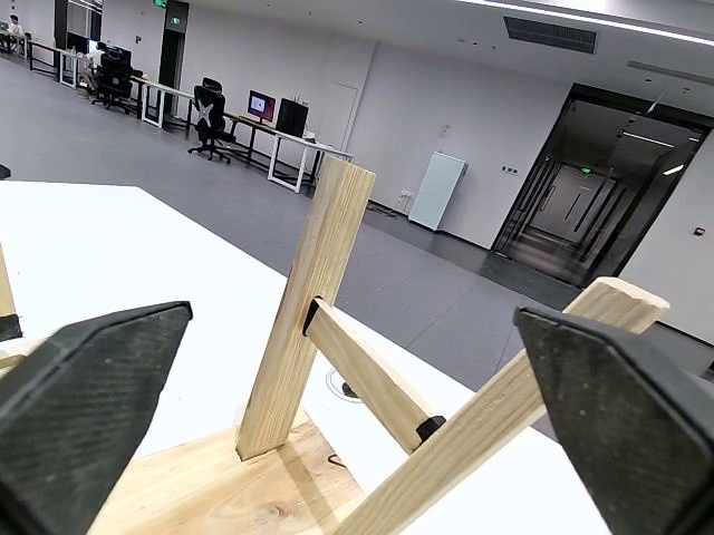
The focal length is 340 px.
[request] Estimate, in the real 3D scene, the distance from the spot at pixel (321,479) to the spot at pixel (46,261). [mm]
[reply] ~427 millimetres
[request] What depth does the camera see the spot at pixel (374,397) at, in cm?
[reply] ~18.6 centimetres
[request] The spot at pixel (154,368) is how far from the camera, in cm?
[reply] ~7.8 centimetres
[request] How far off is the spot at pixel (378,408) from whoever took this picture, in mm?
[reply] ~183 millimetres
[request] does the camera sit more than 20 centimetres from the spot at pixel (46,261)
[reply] Yes
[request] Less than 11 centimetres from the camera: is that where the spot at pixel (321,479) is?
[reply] No
